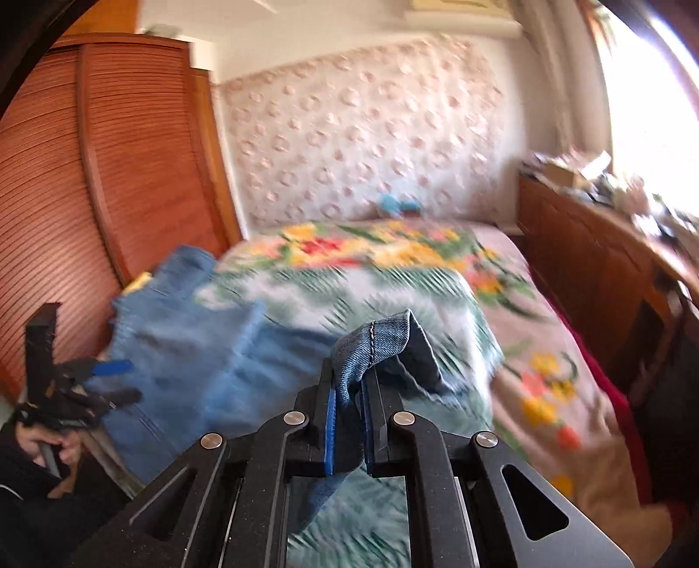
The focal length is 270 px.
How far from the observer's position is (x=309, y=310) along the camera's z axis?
1.414 feet

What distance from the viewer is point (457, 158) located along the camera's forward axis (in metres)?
1.762

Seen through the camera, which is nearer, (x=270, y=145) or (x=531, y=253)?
(x=531, y=253)

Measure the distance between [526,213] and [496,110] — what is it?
2.677 feet

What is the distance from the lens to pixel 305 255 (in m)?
1.281

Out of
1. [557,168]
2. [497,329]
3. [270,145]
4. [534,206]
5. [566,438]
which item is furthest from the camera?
[270,145]

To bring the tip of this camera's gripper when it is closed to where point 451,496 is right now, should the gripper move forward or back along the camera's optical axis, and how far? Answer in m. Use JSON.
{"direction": "back", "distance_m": 0.079}

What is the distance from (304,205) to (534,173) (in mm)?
1861

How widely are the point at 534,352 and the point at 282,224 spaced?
2282 millimetres

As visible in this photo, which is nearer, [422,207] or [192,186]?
[192,186]

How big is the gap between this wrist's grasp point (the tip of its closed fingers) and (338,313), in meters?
0.288

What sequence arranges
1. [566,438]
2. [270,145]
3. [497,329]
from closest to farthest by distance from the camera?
[566,438] < [497,329] < [270,145]

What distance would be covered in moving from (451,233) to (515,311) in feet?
2.312

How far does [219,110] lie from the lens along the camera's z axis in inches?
74.25

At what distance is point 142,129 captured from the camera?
81.1 centimetres

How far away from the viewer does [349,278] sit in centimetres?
51.1

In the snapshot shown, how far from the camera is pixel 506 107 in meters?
1.434

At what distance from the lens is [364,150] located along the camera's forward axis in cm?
192.9

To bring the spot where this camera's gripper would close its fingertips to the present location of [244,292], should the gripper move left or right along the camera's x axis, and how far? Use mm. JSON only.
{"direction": "left", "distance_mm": 202}

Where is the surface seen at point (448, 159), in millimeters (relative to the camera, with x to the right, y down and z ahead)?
(767, -1067, 1790)

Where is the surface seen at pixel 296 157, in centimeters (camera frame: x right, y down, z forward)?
(-41.0, -119.6, 205.2)

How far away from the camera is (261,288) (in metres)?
0.530

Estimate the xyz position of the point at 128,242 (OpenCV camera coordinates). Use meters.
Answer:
(-0.901, -0.247, 0.869)

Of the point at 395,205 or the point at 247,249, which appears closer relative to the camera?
the point at 247,249

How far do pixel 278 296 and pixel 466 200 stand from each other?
1.935 metres

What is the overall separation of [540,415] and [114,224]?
1469mm

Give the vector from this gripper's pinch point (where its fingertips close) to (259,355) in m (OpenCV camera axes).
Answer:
(-0.111, 0.031, 0.209)
